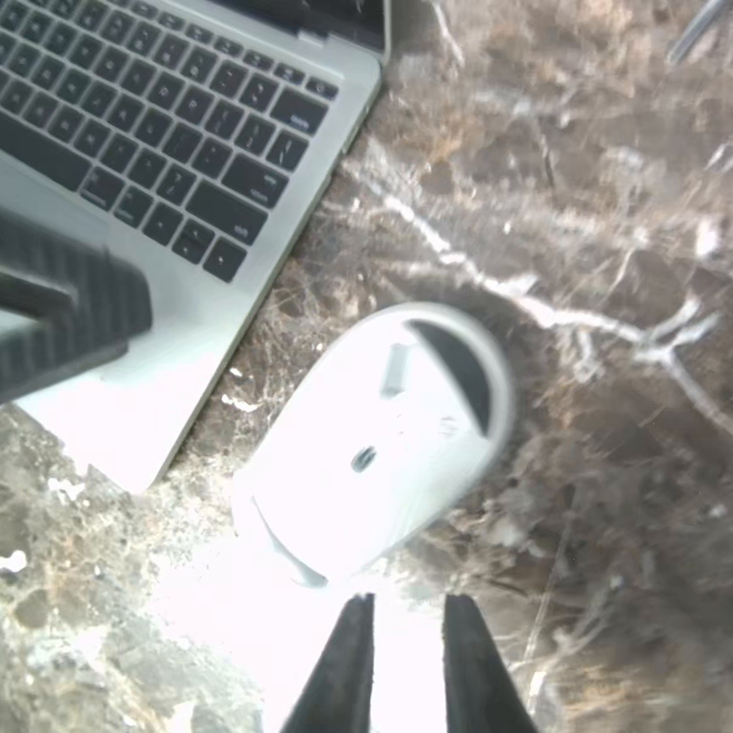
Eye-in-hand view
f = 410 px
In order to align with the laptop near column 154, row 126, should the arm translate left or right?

Left

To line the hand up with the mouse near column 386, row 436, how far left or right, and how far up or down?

Left by 0.7 cm, up by 1.0 cm

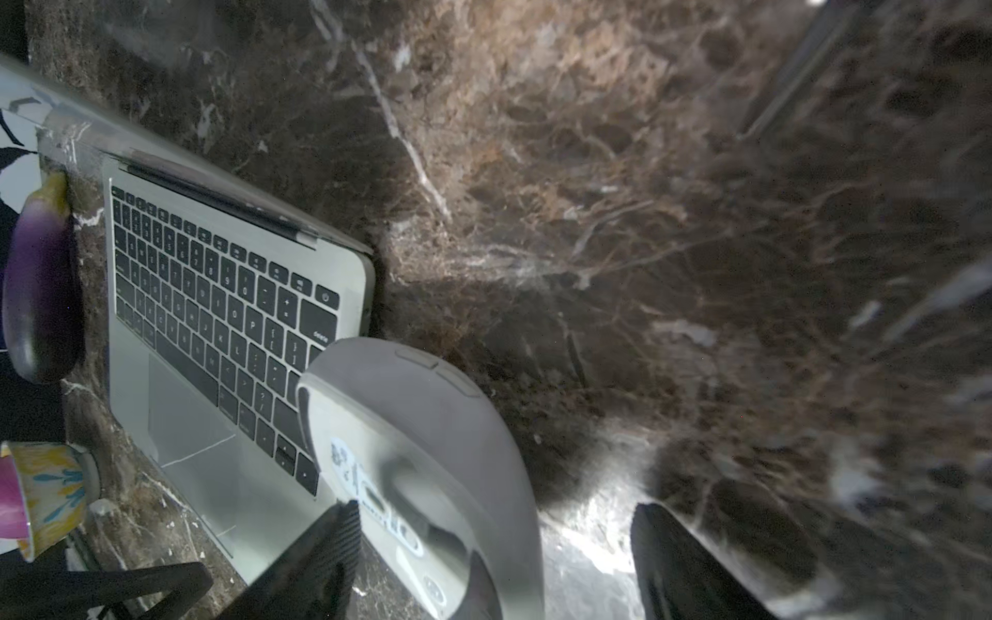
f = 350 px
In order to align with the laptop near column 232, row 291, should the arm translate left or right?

Left

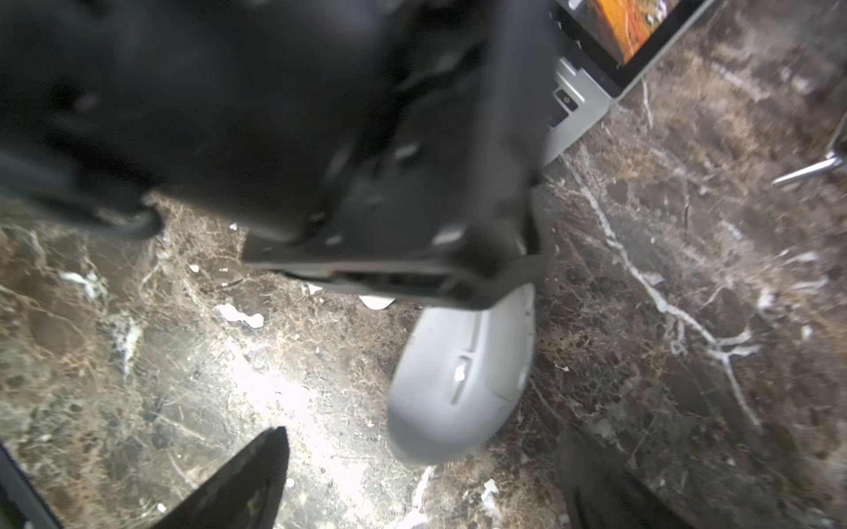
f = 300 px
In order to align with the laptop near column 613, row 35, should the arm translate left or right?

Right

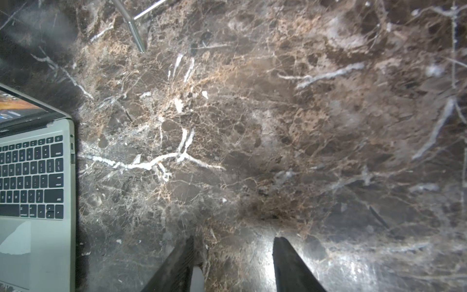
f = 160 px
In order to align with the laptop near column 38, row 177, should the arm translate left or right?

Left

